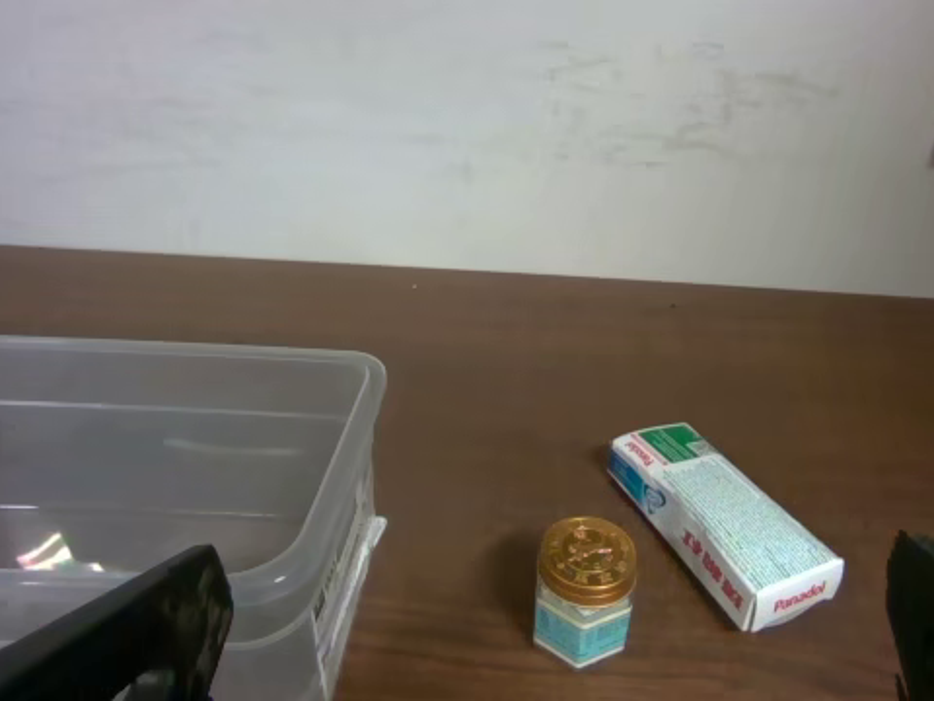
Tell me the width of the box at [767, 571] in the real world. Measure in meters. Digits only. 0.051
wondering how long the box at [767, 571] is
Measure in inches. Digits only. 4.9
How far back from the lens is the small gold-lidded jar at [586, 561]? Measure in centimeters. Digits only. 24.8
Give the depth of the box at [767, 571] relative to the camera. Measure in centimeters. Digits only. 27.3
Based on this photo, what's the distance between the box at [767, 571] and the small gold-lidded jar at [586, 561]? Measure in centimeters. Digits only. 8.5
